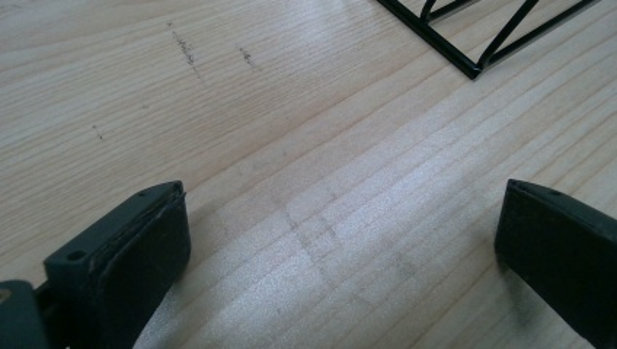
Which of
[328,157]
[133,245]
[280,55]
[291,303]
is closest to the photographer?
[133,245]

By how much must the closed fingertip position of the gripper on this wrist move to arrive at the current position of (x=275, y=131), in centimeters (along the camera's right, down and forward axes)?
(-2.2, -2.3, 0.3)

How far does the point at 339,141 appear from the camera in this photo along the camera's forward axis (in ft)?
0.374

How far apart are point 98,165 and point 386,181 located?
10.1 centimetres

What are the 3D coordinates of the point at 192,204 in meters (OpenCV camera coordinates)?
(-0.038, 0.010, 0.104)

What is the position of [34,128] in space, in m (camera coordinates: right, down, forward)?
(-0.103, -0.017, 0.118)

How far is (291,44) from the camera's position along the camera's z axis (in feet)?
0.445

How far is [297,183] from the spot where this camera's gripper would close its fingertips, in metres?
0.016

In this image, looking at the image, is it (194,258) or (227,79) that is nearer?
(194,258)

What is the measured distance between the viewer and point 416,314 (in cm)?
8.8

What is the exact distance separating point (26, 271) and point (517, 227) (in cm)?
14.0

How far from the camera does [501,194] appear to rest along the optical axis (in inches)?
4.11

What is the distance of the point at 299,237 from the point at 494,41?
10.4 cm

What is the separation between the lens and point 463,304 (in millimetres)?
89

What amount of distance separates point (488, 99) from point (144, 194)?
12.3 centimetres

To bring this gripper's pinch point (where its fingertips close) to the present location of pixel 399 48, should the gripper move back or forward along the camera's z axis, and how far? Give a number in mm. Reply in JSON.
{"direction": "forward", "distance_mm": 20}

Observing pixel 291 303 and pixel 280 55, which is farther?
pixel 280 55

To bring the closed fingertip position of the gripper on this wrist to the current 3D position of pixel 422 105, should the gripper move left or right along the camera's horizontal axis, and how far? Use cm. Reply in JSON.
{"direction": "right", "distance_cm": 3.4}

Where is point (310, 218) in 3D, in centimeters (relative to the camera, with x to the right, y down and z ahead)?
(0.1, 1.4, 10.1)

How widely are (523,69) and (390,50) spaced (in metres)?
0.054

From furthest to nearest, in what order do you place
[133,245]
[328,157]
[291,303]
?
[328,157], [291,303], [133,245]

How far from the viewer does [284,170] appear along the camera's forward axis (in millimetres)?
109

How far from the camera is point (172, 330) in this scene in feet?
0.287

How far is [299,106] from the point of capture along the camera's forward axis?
4.77 inches

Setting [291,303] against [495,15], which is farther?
[495,15]

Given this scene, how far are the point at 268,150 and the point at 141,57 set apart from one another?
7.3cm

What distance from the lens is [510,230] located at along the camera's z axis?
8.1 cm
